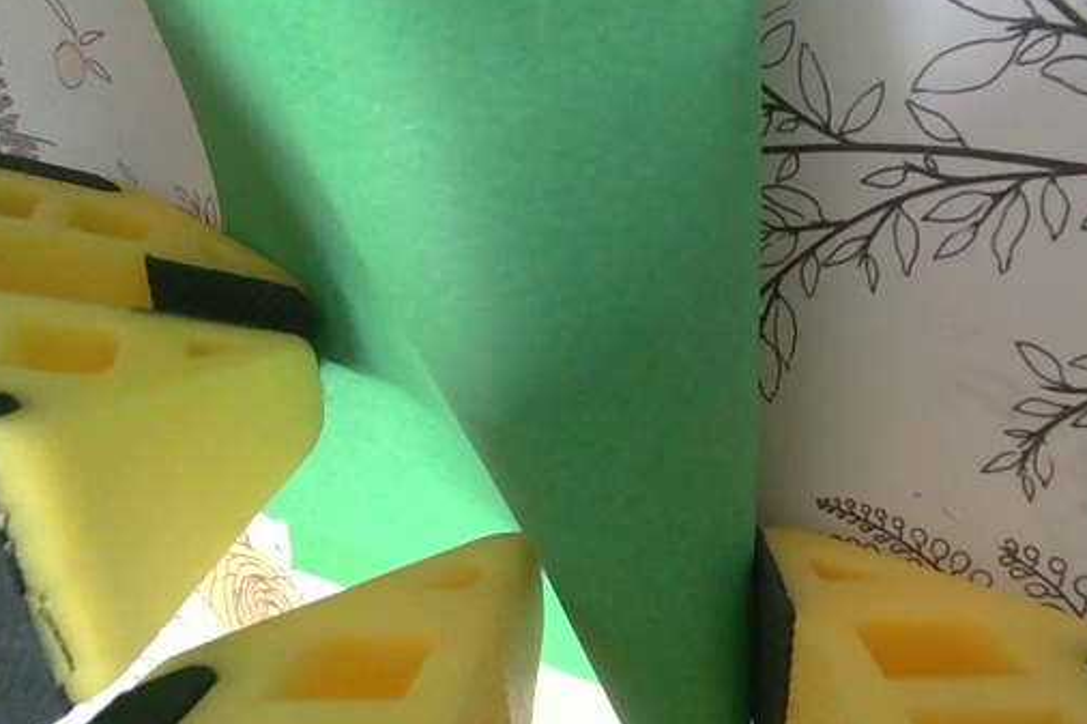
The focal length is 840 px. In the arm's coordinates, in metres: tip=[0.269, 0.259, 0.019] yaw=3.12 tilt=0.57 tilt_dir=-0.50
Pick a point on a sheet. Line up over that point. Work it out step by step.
Sheet: pixel (480, 56)
Where the gripper would land: (646, 568)
Gap right in the picture: about -0.008 m
Gap up in the picture: about 0.056 m
Picture right, in the arm's axes = (cos(yaw), sin(yaw)) = (cos(3.12), sin(3.12)) = (-1.000, 0.022)
Picture up, in the arm's axes = (-sin(yaw), cos(yaw)) = (-0.022, -1.000)
Move = gap right * picture right + gap up * picture up = -0.008 * (-1.000, 0.022) + 0.056 * (-0.022, -1.000) = (0.007, -0.056) m
New position = tip + move = (0.269, 0.259) + (0.007, -0.056) = (0.276, 0.203) m
Length of the move = sqrt(0.007^2 + (-0.056)^2) = 0.056 m
Lined up before moving (within 0.02 m)? 0.056 >= 0.02, so no
